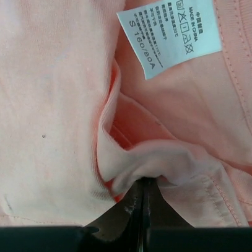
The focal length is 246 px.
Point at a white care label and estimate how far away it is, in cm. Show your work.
Pixel: (168, 35)
Opposite edges: (132, 47), (214, 13)
Span in pixels = sqrt((214 - 132)^2 + (47 - 13)^2) = 89 px
Actual span ≈ 3.8 cm
Depth = focal length * actual span / span in pixels = 246 * 3.8 / 89 = 10.5 cm
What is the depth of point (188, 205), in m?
0.140
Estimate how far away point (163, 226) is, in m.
0.078
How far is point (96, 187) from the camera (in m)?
0.135
